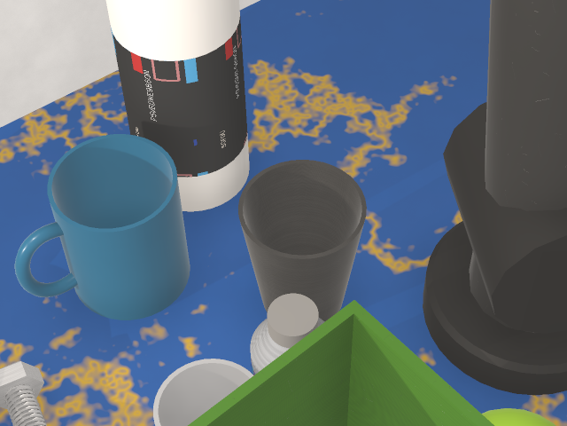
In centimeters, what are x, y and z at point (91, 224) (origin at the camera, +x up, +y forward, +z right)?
(-0.9, 79.0, -14.1)

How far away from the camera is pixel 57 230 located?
0.705 m

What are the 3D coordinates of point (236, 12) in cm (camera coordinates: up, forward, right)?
(13.2, 71.3, -3.1)

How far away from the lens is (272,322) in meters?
0.623

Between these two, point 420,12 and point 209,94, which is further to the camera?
point 420,12

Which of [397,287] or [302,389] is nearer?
[302,389]

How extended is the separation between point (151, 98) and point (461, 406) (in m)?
0.325

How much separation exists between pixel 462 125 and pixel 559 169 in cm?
11.1

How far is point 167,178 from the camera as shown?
2.439 feet

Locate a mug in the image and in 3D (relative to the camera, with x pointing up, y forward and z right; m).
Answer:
[120, 256], at (-0.029, 0.705, -0.107)

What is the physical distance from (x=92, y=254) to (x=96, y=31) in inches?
15.44

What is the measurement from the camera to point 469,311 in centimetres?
72.0

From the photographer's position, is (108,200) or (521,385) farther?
(108,200)

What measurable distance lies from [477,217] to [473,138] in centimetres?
5.2

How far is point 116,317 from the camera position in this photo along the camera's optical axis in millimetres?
760

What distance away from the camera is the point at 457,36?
0.943 m

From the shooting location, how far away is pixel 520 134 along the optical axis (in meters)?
0.574

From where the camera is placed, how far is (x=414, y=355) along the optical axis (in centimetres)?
54.2
